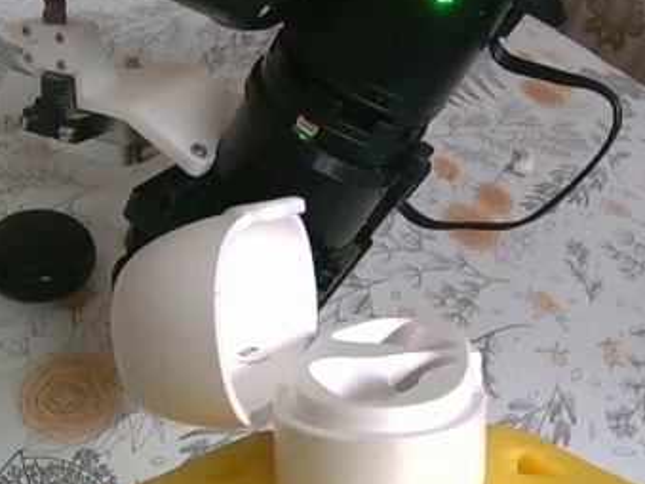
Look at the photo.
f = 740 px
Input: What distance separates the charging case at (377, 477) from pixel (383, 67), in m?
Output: approx. 0.156 m
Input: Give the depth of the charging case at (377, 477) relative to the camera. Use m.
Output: approx. 0.064 m
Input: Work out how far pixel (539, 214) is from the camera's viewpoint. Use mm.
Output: approx. 491 mm
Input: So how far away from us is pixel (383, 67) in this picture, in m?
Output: approx. 0.204 m
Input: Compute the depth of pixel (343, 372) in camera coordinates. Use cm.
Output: approx. 7.6 cm
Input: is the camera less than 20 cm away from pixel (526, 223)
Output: no
